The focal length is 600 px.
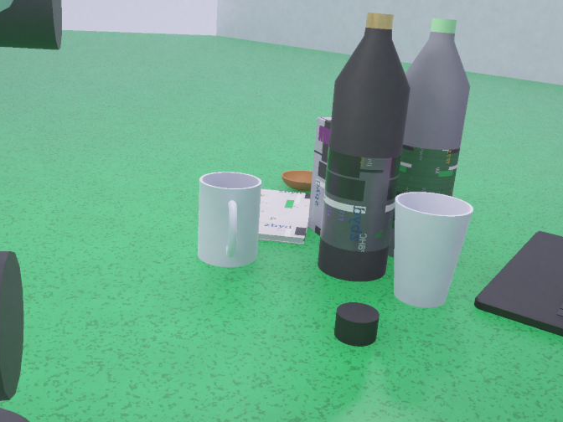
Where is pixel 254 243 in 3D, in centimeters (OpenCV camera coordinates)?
(-3.4, 4.1, 75.7)

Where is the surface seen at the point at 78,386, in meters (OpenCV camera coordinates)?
(-0.168, 0.145, 0.501)

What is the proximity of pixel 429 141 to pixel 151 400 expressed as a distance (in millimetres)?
456

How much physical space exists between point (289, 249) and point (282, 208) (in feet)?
0.491

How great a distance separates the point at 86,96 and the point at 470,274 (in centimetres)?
147.1

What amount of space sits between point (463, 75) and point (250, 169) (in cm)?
54.6

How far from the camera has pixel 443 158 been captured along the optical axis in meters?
0.754

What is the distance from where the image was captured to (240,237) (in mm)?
737

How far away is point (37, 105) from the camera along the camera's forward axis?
5.517 ft

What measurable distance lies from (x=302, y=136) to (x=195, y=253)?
2.702ft

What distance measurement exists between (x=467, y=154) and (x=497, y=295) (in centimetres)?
84.7

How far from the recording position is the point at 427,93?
2.394 ft

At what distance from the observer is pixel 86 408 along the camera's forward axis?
47.6cm

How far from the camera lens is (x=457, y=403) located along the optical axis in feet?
1.668

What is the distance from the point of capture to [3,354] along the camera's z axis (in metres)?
0.325

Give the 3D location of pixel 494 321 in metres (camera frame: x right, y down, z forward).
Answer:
(0.235, 0.122, 0.655)

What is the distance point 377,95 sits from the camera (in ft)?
2.152

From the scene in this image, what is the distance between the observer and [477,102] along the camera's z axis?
2.461 meters
